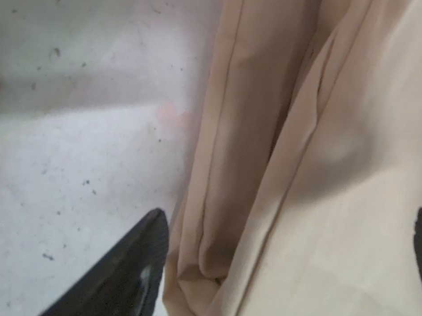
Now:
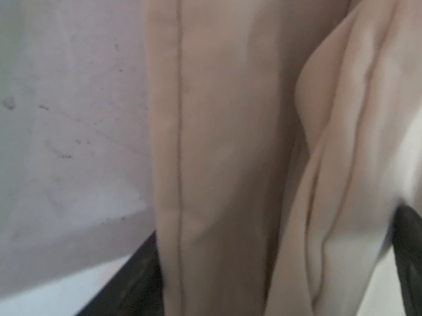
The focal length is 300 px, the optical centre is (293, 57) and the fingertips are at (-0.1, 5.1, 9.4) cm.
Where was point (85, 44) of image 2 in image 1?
out of view
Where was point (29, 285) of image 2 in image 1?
[111, 99]
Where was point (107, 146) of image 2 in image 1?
[183, 12]
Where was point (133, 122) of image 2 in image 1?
[202, 1]
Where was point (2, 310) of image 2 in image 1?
[91, 114]
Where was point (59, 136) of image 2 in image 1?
out of view
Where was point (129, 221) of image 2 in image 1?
[184, 73]
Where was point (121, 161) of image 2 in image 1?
[189, 27]
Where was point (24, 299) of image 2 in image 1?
[105, 112]
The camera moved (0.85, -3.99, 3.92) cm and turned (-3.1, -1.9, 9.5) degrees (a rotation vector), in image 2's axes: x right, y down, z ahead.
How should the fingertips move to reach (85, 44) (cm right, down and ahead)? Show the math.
In image 1: out of view, so can't triangulate
Depth by eye ≈ 7.8 cm
Right of the camera = (x − centre x) × depth ÷ focal length = (85 − 293) × 7.8 ÷ 300 = -5.4 cm
Down from the camera = (y − centre y) × depth ÷ focal length = (44 − 57) × 7.8 ÷ 300 = -0.3 cm
Offset = (right, down, depth) − fingertips = (-5.4, -0.3, 7.8) − (-0.1, 5.1, 9.4) = (-5.3, -5.4, -1.6) cm
Between the fingers? no
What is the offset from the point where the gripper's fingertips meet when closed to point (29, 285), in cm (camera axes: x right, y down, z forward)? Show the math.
In image 1: (111, 99)
Lens distortion: small
Corrected for the turn = (111, 99) rotated by (3.1, 1.9, -9.5) degrees = (134, 110)
Disparity in y = 110 − 285 = -175 px
Pixels from centre = 110 − 57 = 53 px
Depth = (focal length × move down − pixels from centre × move ahead) ÷ disparity = (300 × (-3.99) − 53 × 3.92) ÷ (-175) = (-1197 − 207.76) ÷ (-175) = -1404.76 ÷ (-175) = 8.0 cm
Right of the camera ≈ -7.0 cm
Down from the camera ≈ 5.7 cm
Offset = (right, down, depth) − fingertips = (-7.0, 5.7, 8.0) − (-0.1, 5.1, 9.4) = (-6.9, 0.6, -1.4) cm
Between the fingers? no
